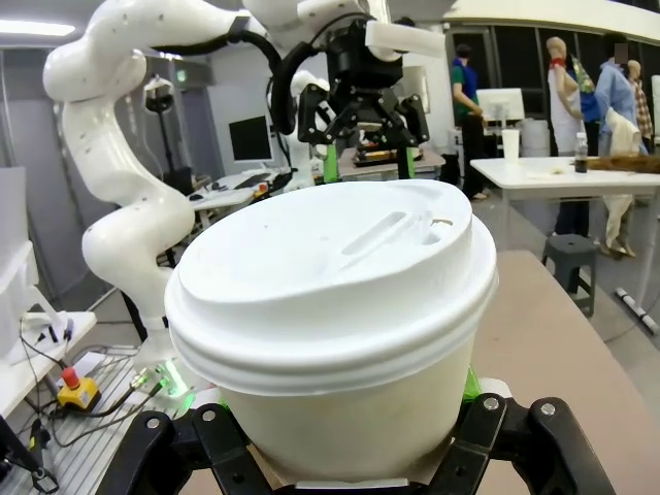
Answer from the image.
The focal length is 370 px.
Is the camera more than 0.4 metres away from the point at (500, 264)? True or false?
true
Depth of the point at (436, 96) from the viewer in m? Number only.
5.65
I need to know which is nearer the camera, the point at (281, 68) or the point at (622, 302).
point at (281, 68)
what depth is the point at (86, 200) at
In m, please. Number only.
3.10
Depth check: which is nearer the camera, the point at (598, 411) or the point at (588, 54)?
point at (598, 411)
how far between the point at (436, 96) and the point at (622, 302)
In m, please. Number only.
4.82
